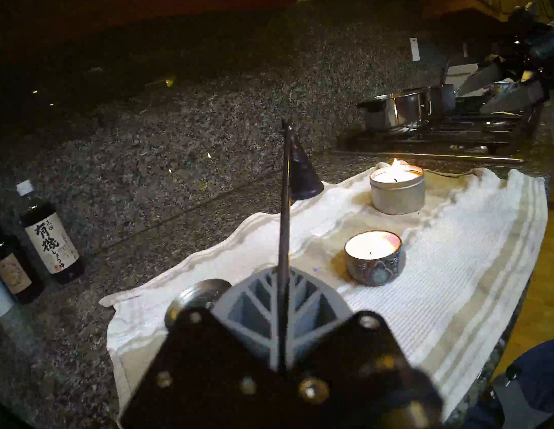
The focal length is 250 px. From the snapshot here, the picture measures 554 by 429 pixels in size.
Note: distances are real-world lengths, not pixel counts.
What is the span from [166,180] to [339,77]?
2.172 ft

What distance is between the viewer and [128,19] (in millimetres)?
432

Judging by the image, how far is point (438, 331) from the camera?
179mm

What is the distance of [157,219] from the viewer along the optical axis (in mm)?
584

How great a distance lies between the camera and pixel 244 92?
634mm

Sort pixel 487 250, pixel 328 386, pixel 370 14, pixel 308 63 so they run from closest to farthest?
pixel 328 386
pixel 487 250
pixel 308 63
pixel 370 14

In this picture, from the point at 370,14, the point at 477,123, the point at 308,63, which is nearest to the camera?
the point at 477,123

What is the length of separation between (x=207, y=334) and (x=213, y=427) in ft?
0.10

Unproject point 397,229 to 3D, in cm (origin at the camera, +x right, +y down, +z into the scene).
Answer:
(15.9, 2.1, 31.8)

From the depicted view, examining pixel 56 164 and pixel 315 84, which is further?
pixel 315 84

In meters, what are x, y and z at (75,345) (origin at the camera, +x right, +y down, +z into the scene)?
(-0.252, 0.167, 0.266)

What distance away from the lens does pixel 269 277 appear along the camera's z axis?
0.351 ft

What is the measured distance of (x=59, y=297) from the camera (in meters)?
0.38

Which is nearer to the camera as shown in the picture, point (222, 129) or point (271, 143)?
point (222, 129)

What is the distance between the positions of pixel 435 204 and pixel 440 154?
24.0cm

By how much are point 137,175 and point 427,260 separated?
572 millimetres

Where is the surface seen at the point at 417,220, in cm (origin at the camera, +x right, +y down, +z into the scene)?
(19.3, 0.9, 32.6)

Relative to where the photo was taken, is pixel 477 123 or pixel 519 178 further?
pixel 477 123

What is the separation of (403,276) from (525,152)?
1.499ft

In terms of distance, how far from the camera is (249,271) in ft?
1.05

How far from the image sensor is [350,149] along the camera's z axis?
0.75 meters

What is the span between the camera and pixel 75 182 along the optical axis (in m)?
0.47

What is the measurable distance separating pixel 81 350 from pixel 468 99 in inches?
57.57
